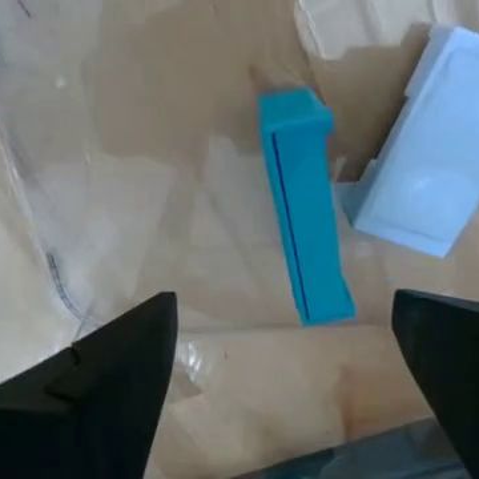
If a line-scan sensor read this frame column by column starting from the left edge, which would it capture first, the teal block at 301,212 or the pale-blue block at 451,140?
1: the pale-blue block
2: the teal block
2: the teal block

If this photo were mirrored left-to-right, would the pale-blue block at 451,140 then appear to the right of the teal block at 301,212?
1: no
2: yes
1: no

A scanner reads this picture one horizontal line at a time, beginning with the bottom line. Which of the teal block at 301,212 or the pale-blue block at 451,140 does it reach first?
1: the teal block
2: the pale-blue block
1: the teal block

